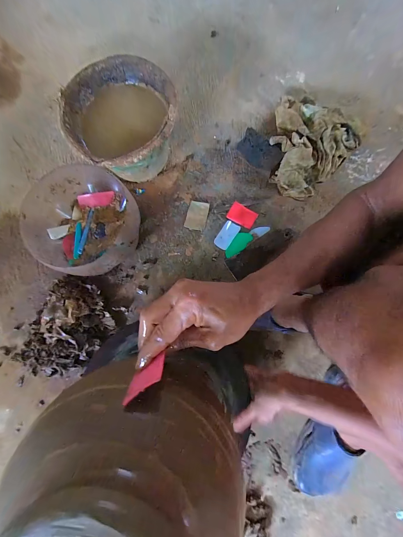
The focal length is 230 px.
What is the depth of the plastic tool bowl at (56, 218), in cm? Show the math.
Endpoints: (19, 219), (140, 219)
Physical size ≈ 30.3 cm
Apparent size = 140 − 19 = 121 px
Depth = focal length × physical size ÷ apparent size = 230 × 30.3 ÷ 121 = 57.6 cm
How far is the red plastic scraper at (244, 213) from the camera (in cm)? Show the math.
Endpoints: (229, 209), (254, 223)
Physical size ≈ 7.6 cm
Apparent size = √((254 − 229)² + (223 − 209)²) = 29 px
Depth = focal length × physical size ÷ apparent size = 230 × 7.6 ÷ 29 = 60.3 cm
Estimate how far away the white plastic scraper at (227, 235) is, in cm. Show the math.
Endpoints: (235, 223), (218, 248)
Physical size ≈ 7.9 cm
Apparent size = √((235 − 218)² + (248 − 223)²) = 30 px
Depth = focal length × physical size ÷ apparent size = 230 × 7.9 ÷ 30 = 60.6 cm
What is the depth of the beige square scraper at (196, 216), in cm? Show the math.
Endpoints: (200, 201), (192, 230)
Physical size ≈ 7.9 cm
Apparent size = √((200 − 192)² + (230 − 201)²) = 30 px
Depth = focal length × physical size ÷ apparent size = 230 × 7.9 ÷ 30 = 60.6 cm
